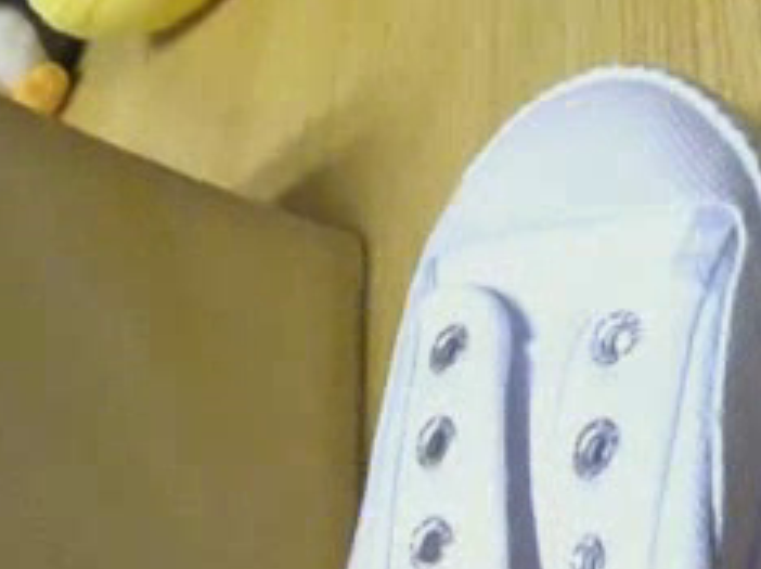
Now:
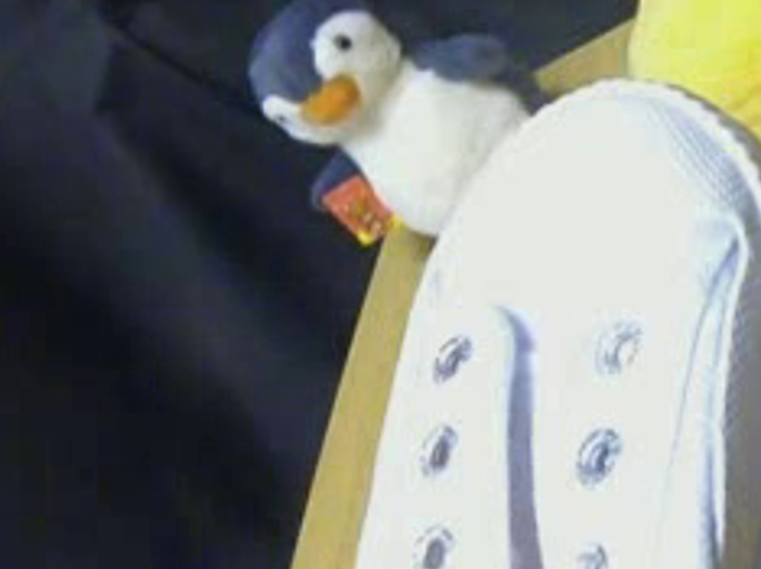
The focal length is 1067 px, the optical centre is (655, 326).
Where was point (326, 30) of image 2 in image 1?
out of view
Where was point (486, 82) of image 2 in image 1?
out of view
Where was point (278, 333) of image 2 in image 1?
out of view
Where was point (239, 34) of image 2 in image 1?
out of view
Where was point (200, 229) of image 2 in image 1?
out of view
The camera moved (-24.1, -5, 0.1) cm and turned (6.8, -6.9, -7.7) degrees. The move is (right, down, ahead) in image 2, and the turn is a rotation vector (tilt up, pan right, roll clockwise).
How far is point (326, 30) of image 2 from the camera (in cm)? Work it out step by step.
In image 1: out of view, so can't triangulate
Depth ≈ 59.8 cm
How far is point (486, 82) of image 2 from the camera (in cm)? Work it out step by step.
In image 1: out of view, so can't triangulate
Depth ≈ 64.6 cm
